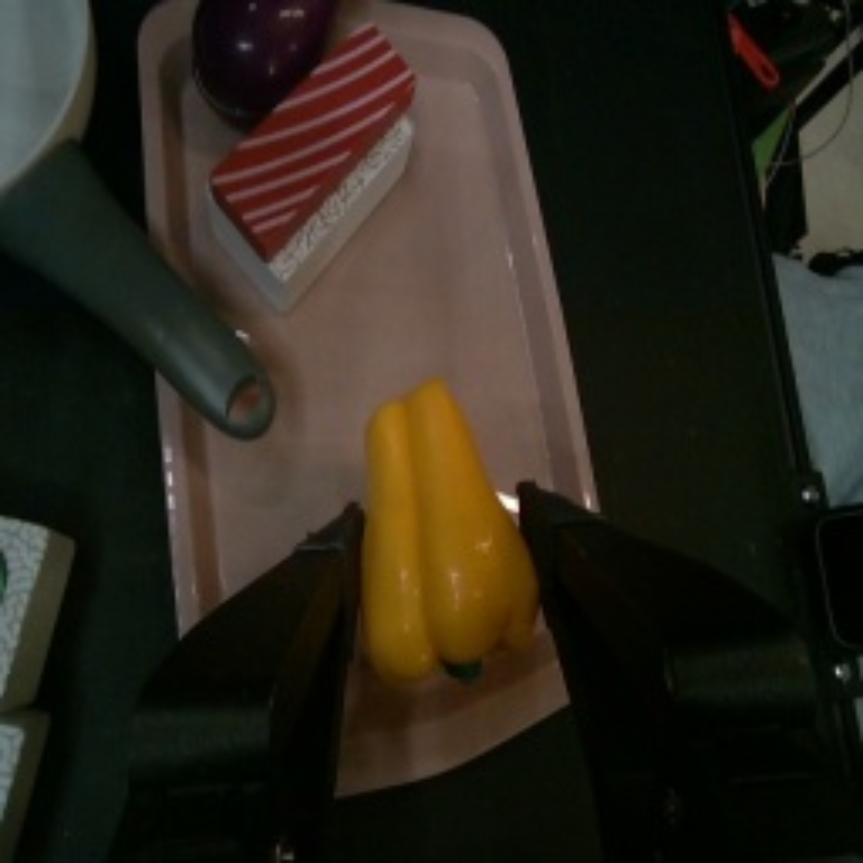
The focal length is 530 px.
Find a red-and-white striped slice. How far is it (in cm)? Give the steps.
Position in the image: (271, 183)
Endpoints: (234, 222), (401, 55)
Size in pixels = √((401 − 234)² + (222 − 55)²) = 236 px
True size ≈ 7.6 cm
Distance from the camera = focal length × true size ÷ size in pixels = 530 × 7.6 ÷ 236 = 17.1 cm
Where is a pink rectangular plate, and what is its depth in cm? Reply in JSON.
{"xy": [453, 281], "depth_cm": 21.3}
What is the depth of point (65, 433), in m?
0.166
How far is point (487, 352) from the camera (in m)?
0.211
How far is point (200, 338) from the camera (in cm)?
15.4
